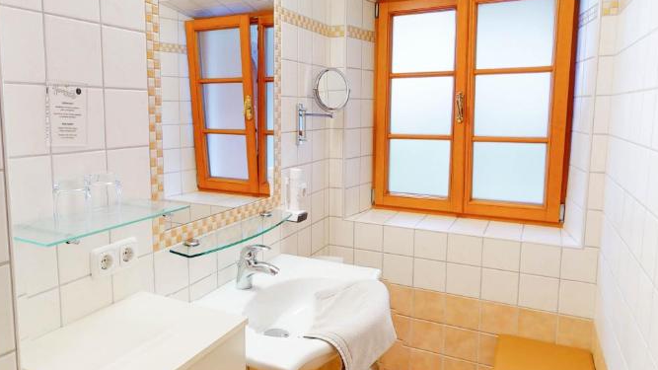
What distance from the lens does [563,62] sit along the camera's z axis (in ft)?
7.56

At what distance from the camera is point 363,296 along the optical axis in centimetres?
171

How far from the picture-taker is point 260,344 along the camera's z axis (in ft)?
4.39

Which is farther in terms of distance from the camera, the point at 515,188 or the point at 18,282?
the point at 515,188

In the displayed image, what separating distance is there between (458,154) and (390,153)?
1.27 ft

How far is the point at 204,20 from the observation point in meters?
1.56

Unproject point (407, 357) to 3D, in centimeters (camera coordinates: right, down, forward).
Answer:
(38, 85, 240)

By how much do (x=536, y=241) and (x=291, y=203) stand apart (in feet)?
3.53

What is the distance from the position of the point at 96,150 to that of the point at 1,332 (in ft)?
1.74

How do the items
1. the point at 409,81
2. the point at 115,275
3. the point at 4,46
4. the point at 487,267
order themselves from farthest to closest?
the point at 409,81 > the point at 487,267 > the point at 115,275 > the point at 4,46

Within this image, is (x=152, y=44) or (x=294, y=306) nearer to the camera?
(x=152, y=44)

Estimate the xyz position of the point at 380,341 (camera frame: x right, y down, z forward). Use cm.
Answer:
(16, 51, 158)

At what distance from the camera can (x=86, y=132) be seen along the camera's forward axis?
3.80 feet

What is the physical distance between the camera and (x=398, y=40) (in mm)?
2688

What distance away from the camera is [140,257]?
1.34 m

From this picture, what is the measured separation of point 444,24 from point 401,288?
138 cm

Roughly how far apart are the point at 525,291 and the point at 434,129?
3.09ft

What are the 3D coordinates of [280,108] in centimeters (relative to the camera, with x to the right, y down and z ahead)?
(-20, -31, 197)

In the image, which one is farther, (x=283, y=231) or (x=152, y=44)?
(x=283, y=231)

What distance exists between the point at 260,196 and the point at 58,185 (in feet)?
2.91

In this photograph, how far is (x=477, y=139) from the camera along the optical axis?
253 cm

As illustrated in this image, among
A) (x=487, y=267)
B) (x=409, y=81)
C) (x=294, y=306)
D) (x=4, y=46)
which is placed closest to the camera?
(x=4, y=46)

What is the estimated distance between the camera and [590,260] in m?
2.06
